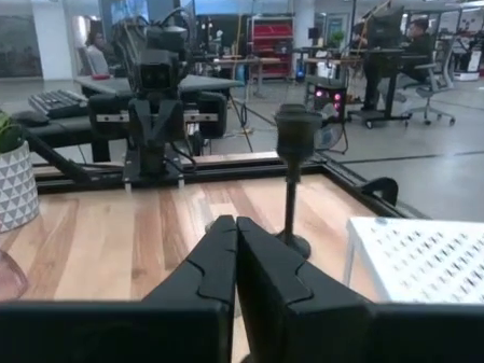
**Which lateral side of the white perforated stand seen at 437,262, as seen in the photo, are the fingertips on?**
left

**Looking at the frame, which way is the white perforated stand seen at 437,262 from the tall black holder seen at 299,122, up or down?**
down

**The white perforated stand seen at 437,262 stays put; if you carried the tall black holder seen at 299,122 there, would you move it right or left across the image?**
right

